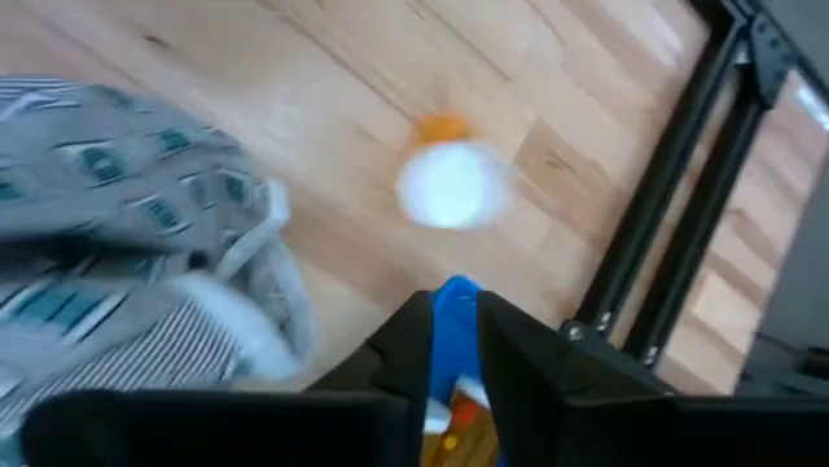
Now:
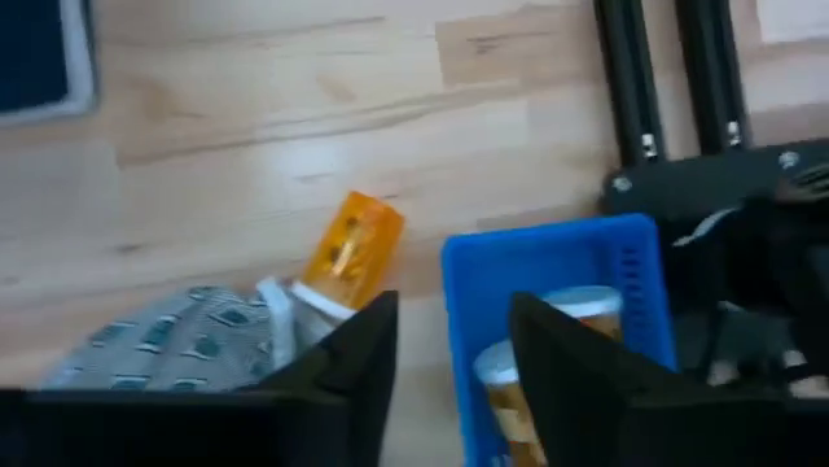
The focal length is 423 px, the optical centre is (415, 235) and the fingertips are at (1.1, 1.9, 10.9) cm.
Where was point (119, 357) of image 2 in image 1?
[120, 128]
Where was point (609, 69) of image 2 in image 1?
[610, 250]
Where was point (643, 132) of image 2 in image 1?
[608, 310]
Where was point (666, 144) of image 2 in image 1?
[613, 329]
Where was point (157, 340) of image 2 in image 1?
[170, 147]
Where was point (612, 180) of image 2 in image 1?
[568, 327]
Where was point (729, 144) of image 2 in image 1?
[645, 361]
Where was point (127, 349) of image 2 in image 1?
[139, 130]
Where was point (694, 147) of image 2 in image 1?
[622, 345]
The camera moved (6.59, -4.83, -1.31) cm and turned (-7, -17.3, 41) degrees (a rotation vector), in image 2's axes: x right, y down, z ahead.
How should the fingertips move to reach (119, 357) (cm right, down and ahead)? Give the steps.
Same point in image 1: (120, 128)
Lens distortion: small
Without the rotation = (120, 128) rotated by (7, 17.3, -41) degrees = (257, 248)
Disparity in x = 257 - 119 = 138 px
Pixels from centre = 257 - 415 = -158 px
Depth = (focal length * move right - pixels from centre * move ahead) / disparity = (423 * 6.59 - (-158) * (-1.31)) / 138 = (2787.57 - 206.98) / 138 = 2580.59 / 138 = 18.7 cm
Right of the camera ≈ -13.3 cm
Down from the camera ≈ 5.5 cm
Offset = (right, down, depth) - fingertips = (-13.3, 5.5, 18.7) - (1.1, 1.9, 10.9) = (-14.4, 3.6, 7.8) cm
Would closing now pinch that exact spot? no
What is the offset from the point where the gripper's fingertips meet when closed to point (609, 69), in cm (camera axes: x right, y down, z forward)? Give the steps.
Same point in image 1: (610, 250)
Lens distortion: small
Without the rotation = (610, 250) rotated by (7, 17.3, -41) degrees = (721, -14)
Disparity in x = 721 - 609 = 112 px
Pixels from centre = 721 - 415 = 306 px
Depth = (focal length * move right - pixels from centre * move ahead) / disparity = (423 * 6.59 - 306 * (-1.31)) / 112 = (2787.57 - (-400.86)) / 112 = 3188.43 / 112 = 28.5 cm
Right of the camera ≈ 13.2 cm
Down from the camera ≈ -11.3 cm
Offset = (right, down, depth) - fingertips = (13.2, -11.3, 28.5) - (1.1, 1.9, 10.9) = (12.1, -13.2, 17.6) cm
Would closing now pinch that exact spot? no
